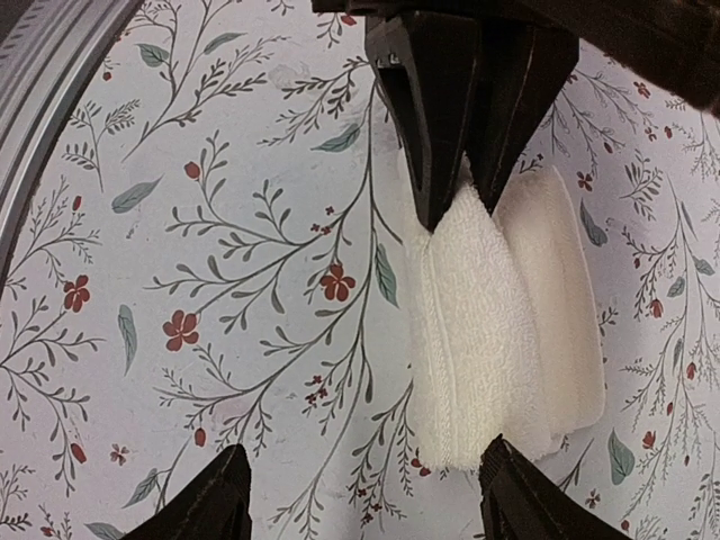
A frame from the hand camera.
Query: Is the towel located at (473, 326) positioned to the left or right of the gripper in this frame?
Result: Right.
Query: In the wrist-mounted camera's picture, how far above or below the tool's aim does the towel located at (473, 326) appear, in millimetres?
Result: Moving 21 mm up aligns it.
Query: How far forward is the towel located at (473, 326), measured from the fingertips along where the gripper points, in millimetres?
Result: Approx. 35 mm.
